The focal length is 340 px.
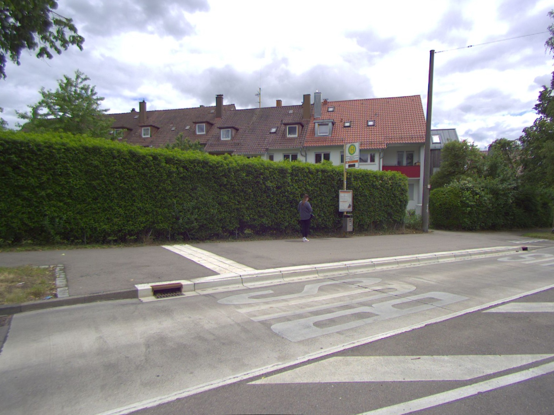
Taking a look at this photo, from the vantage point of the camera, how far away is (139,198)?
411 inches

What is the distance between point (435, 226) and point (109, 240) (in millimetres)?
18656

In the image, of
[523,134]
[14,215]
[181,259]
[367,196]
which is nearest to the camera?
[181,259]

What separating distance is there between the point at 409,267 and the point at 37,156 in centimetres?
1013

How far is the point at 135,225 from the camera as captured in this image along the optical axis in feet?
33.9

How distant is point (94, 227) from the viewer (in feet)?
32.0

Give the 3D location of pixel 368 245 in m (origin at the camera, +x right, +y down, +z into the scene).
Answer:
(3.13, 1.23, 11.76)

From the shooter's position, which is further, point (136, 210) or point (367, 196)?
point (367, 196)

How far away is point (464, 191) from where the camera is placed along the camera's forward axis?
2099 centimetres

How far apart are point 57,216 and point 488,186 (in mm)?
23317

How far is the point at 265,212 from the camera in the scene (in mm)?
13082

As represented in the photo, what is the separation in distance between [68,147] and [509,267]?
12218 millimetres

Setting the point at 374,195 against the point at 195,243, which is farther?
the point at 374,195

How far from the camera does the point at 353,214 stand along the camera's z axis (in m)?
16.0

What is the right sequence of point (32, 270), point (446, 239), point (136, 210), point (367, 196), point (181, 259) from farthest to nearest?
point (367, 196)
point (446, 239)
point (136, 210)
point (181, 259)
point (32, 270)

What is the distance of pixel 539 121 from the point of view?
74.9 ft

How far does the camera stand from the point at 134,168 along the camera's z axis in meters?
10.3

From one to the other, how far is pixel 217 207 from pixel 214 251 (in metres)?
3.18

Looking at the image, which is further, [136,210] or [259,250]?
[136,210]

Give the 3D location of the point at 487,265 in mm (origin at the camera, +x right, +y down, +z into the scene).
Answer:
(5646, 1510, 9350)

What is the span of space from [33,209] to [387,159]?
90.3 ft

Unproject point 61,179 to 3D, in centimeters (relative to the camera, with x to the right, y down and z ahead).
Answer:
(-591, -74, 916)

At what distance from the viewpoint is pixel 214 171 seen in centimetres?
1173
